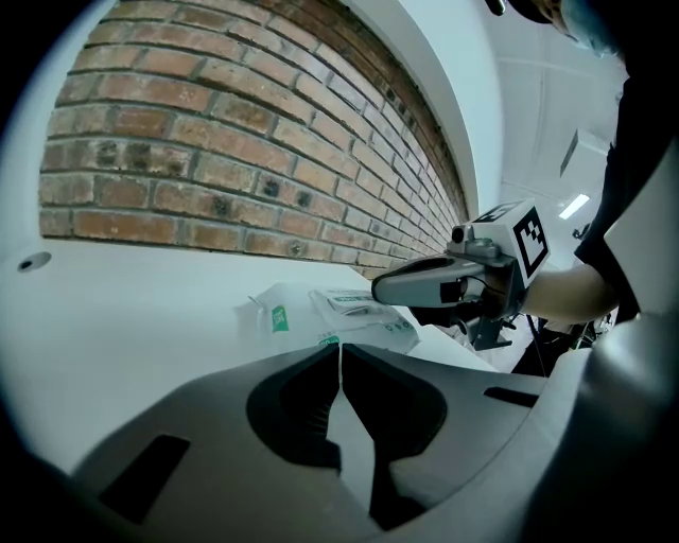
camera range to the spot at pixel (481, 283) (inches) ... 4.8
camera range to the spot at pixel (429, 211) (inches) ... 30.9
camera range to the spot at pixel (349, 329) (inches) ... 5.5
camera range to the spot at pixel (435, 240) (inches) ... 40.5
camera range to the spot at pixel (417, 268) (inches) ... 7.0
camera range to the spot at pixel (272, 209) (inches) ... 12.5
